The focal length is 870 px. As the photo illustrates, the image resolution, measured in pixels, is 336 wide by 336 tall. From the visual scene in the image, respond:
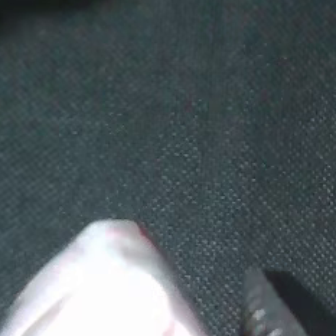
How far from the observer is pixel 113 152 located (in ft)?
0.905

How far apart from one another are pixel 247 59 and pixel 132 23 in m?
0.039

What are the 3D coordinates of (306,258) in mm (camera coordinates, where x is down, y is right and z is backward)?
(28, 42, -282)

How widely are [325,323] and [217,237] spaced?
7.10 inches

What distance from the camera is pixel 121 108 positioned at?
0.911ft

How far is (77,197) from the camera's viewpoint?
10.76 inches

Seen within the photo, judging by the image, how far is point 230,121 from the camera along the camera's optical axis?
0.282 metres

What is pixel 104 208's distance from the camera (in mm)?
274

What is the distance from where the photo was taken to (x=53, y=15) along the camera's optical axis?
0.908ft

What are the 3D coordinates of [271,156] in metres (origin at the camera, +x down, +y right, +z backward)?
(-0.004, 0.033, -0.283)

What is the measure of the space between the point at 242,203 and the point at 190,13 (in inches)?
2.50

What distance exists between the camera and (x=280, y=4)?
28.8 centimetres

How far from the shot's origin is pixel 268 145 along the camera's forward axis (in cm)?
28.3

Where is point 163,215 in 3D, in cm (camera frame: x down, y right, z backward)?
(1.5, -0.1, -27.7)

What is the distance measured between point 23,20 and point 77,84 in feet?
0.089

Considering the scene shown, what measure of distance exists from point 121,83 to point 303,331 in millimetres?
189

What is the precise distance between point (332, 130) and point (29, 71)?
0.098m

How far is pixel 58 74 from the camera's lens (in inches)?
10.84
